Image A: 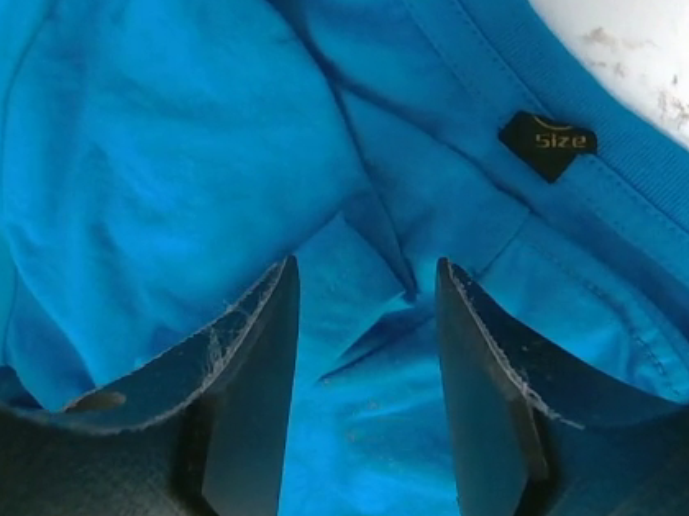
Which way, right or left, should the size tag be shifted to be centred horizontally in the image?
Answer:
Left
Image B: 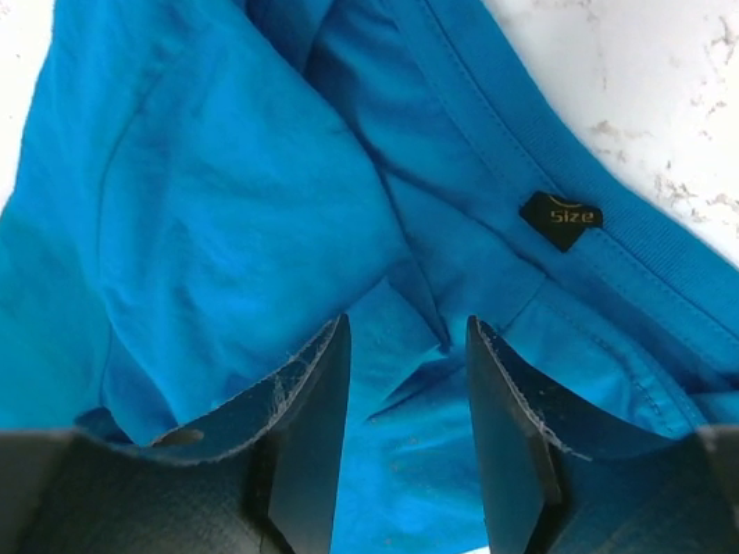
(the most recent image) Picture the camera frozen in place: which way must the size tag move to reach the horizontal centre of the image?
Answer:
Left
